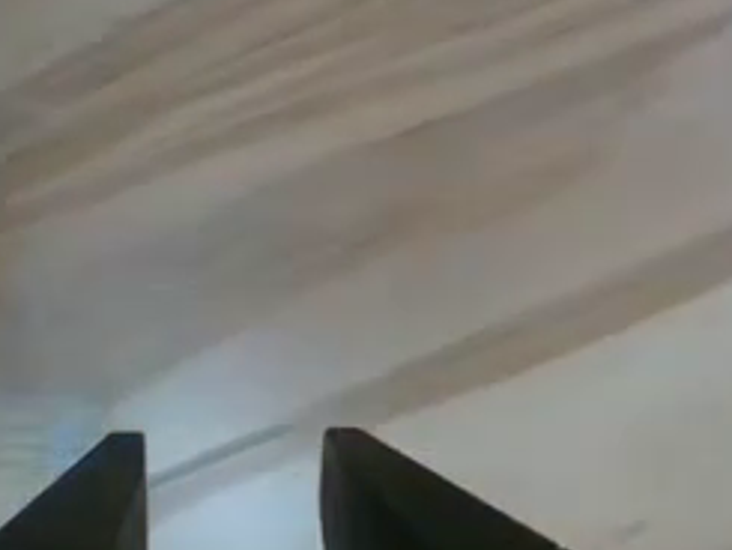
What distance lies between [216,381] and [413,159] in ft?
0.16

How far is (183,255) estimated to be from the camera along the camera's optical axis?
14.7 cm

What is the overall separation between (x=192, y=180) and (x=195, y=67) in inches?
0.68

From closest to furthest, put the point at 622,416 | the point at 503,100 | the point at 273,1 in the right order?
the point at 273,1
the point at 503,100
the point at 622,416

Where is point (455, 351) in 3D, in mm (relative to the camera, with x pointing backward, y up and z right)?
(-187, -14, 15)

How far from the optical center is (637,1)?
163 millimetres

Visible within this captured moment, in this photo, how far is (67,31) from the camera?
0.12 meters

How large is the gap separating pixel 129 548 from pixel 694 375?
17.1 cm

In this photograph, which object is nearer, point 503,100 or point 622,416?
point 503,100

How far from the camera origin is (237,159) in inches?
5.64

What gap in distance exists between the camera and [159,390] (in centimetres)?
15.9

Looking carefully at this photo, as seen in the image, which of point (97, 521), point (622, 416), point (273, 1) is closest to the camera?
point (97, 521)

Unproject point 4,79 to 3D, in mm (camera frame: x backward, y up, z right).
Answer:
(-120, 26, -47)

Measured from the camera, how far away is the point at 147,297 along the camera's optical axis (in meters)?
0.15

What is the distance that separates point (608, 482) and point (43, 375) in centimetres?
13.9

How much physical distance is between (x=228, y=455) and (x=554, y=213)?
0.07 meters

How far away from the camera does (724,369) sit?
22.9 cm

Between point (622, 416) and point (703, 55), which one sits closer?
point (703, 55)

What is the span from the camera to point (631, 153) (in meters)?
0.18

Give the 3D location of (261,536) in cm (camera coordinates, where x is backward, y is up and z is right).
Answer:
(-19.1, -5.2, -2.1)

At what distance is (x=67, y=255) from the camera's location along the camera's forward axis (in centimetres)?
13.7

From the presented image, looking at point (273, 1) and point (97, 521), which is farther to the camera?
point (273, 1)
